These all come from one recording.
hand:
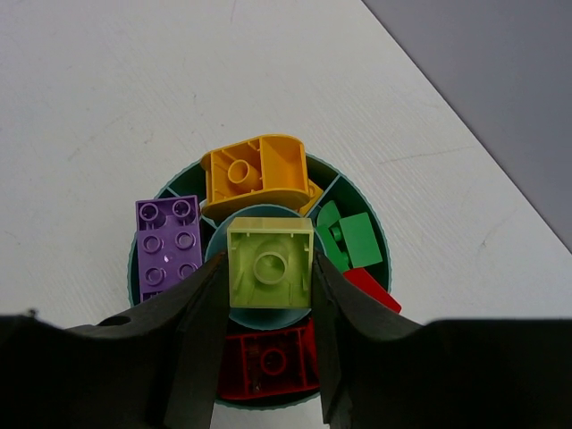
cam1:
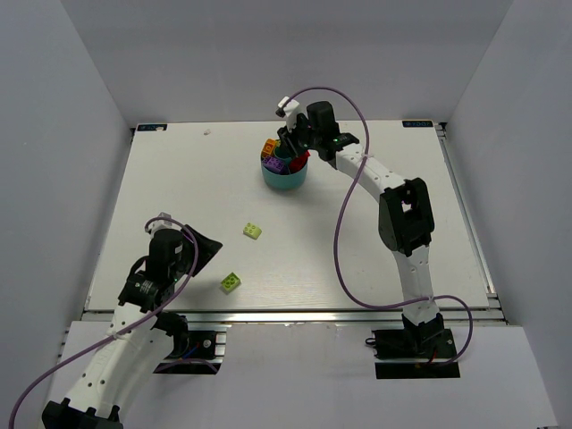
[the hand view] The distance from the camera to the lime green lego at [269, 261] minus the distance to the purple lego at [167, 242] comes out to -3.8cm.
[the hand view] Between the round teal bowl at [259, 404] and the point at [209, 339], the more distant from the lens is the round teal bowl at [259, 404].
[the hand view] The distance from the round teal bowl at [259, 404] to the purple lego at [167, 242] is 9.7cm.
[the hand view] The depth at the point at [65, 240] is 27.8cm.
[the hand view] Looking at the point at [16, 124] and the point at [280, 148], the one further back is the point at [16, 124].
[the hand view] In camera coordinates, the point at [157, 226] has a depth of 18.2cm.
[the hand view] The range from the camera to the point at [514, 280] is 31.6cm.
